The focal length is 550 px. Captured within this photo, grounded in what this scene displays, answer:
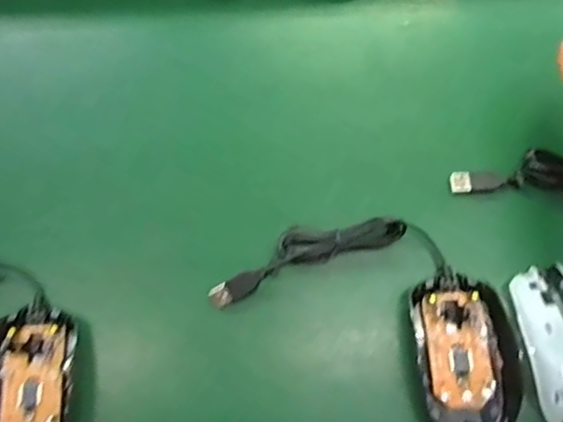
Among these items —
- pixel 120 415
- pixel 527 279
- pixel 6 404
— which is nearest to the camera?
pixel 6 404

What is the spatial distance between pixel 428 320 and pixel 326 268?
26.9 centimetres

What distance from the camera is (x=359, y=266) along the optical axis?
0.62m

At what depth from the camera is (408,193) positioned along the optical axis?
61.2 cm

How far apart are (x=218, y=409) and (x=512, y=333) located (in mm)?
373

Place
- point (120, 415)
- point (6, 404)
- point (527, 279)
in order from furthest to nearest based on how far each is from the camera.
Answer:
1. point (120, 415)
2. point (527, 279)
3. point (6, 404)

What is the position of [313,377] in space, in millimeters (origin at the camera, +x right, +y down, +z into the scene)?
(36, 188, 631)

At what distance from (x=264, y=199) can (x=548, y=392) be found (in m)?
0.35

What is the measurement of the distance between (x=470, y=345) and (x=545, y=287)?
0.06 meters

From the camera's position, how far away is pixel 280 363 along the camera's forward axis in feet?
2.07

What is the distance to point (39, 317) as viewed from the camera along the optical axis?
0.35 meters

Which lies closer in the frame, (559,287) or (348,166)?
(559,287)

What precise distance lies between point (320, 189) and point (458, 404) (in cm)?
31.5

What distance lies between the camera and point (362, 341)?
2.054ft

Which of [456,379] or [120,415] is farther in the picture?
[120,415]

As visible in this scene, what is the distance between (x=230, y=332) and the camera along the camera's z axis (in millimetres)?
623

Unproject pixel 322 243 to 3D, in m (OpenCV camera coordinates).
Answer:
(0.027, 0.021, 0.364)

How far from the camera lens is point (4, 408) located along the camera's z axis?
0.33 meters

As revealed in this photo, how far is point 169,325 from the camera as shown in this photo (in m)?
0.62

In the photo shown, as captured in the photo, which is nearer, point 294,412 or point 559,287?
point 559,287

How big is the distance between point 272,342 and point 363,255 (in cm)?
14.3

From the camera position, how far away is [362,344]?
62.6cm

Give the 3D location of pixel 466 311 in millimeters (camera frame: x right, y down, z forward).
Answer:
(117, 64, 359)
